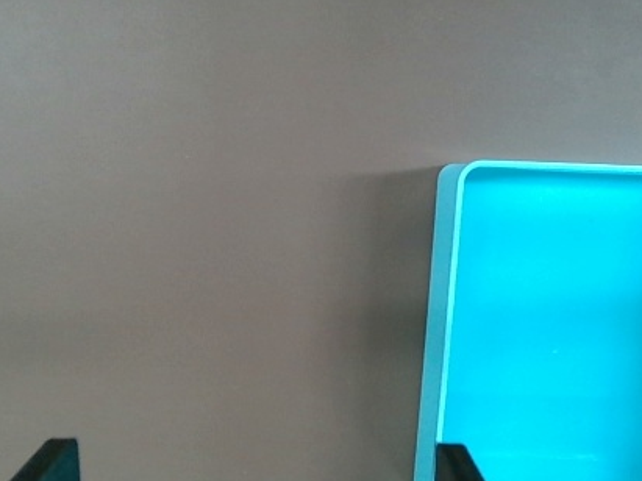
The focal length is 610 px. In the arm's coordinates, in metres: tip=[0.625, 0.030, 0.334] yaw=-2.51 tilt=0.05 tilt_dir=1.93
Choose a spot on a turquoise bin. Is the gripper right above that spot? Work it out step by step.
Turquoise bin: at (613, 316)
Going straight down, the gripper lands at: (290, 243)
Error right in the image ≈ 0.271 m
Error up in the image ≈ -0.065 m
Image right, in the arm's axes = (cos(yaw), sin(yaw)) = (cos(-2.51), sin(-2.51)) = (-0.807, -0.590)
Image up, in the arm's axes = (-sin(yaw), cos(yaw)) = (0.590, -0.807)
Move = error right × image right + error up × image up = 0.271 × (-0.807, -0.590) + (-0.065) × (0.590, -0.807) = (-0.257, -0.107) m
New position = tip + move = (0.625, 0.030) + (-0.257, -0.107) = (0.368, -0.077) m
Distance to move = √((-0.257)² + (-0.107)²) = 0.278 m
Lined up (within 0.02 m)? 0.278 ≥ 0.02, so no
